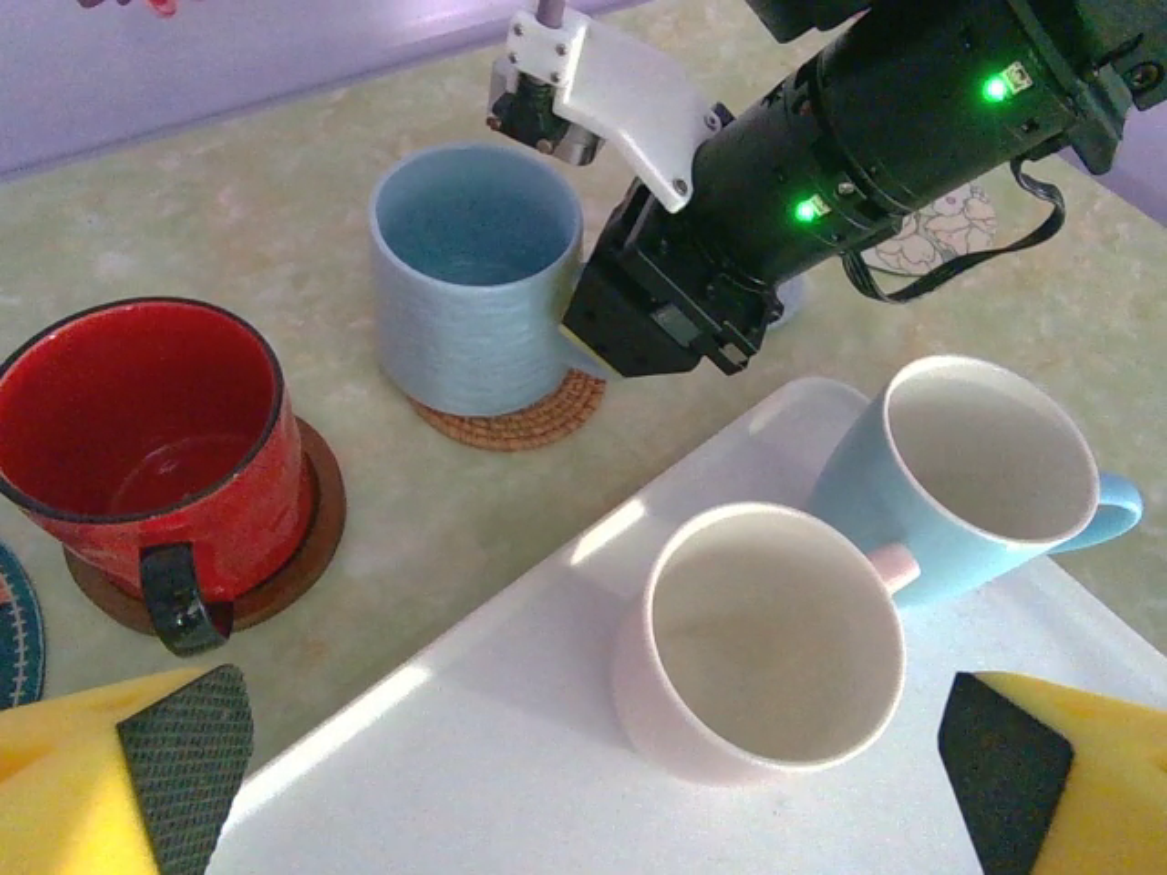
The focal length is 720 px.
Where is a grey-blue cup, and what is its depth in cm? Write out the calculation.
Location: (476, 226)
Edges: (475, 143), (475, 414)
Span in the image = 414 − 143 = 271 px
Actual span ≈ 12.1 cm
Depth = focal length × actual span ÷ span in the image = 720 × 12.1 ÷ 271 = 32.1 cm
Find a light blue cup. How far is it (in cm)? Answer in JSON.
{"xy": [961, 465], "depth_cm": 30.8}
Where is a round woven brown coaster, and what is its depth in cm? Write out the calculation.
Location: (553, 418)
Edges: (438, 430), (598, 401)
Span in the image = √((598 − 438)² + (430 − 401)²) = 163 px
Actual span ≈ 8.2 cm
Depth = focal length × actual span ÷ span in the image = 720 × 8.2 ÷ 163 = 36.2 cm
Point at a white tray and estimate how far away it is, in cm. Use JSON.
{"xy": [484, 761], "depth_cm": 27.2}
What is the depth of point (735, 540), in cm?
24.2
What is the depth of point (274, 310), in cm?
37.4
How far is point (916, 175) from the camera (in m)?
0.199
